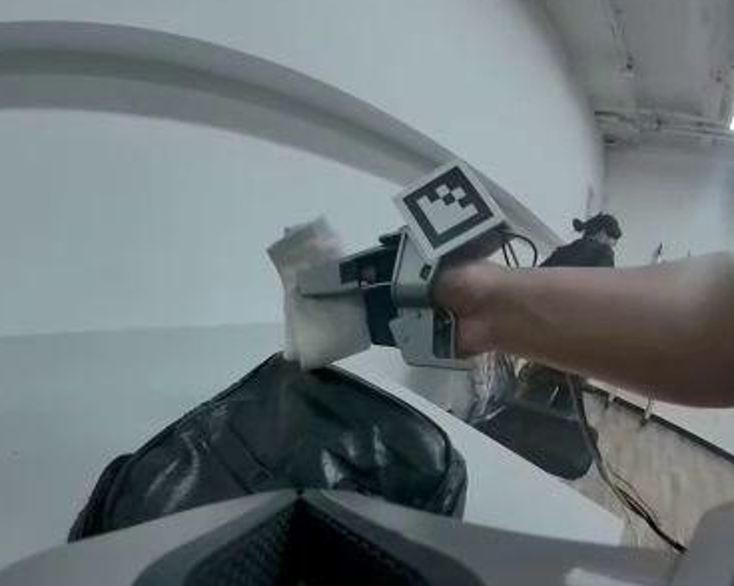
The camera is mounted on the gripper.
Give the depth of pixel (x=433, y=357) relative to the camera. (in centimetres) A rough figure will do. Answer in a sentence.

As far as I can tell, pixel (x=433, y=357) is 25 centimetres from the camera.

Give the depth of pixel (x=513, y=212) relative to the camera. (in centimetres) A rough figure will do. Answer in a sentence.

As far as I can tell, pixel (x=513, y=212) is 198 centimetres from the camera.

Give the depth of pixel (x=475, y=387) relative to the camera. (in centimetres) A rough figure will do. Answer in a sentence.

As far as I can tell, pixel (x=475, y=387) is 129 centimetres from the camera.

